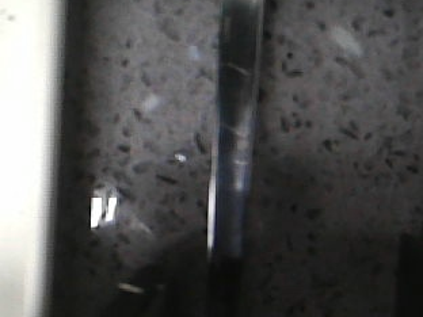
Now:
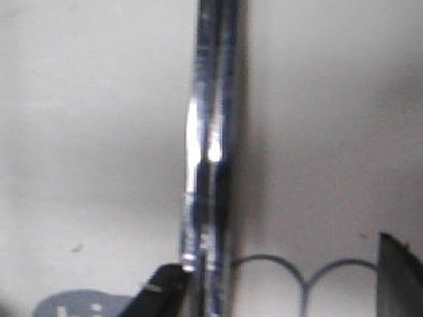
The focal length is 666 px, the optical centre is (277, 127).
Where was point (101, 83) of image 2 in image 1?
out of view
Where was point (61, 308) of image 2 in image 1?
out of view
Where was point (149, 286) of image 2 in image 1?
on the gripper
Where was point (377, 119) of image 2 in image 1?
out of view
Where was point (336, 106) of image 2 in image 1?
out of view
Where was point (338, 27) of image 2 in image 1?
out of view
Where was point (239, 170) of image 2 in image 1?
out of view
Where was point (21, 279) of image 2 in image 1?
out of view
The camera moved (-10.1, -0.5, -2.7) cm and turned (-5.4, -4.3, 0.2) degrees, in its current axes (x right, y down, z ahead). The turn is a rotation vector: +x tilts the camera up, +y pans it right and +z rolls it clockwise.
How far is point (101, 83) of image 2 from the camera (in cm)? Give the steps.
Same point in image 1: out of view, so can't triangulate
Depth ≈ 15.3 cm
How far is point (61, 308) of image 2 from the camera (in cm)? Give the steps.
Same point in image 1: out of view, so can't triangulate
Depth ≈ 16.4 cm
